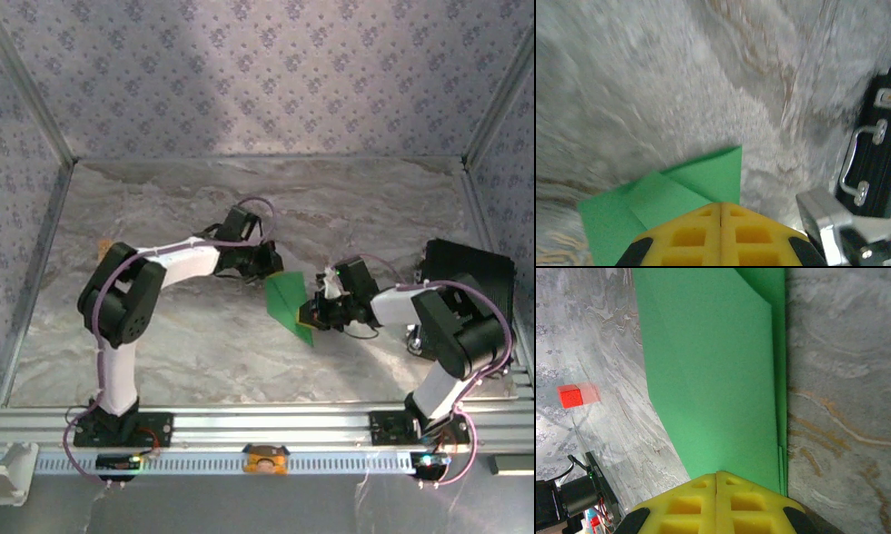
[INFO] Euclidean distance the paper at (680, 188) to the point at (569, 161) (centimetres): 5.6
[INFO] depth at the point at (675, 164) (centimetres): 11.9
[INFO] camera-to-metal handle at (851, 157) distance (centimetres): 33.3
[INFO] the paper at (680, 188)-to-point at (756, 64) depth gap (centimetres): 2.5
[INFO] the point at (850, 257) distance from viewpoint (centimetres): 13.6
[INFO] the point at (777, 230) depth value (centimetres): 6.7
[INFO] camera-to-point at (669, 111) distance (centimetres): 10.9
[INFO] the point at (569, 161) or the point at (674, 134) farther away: point at (674, 134)
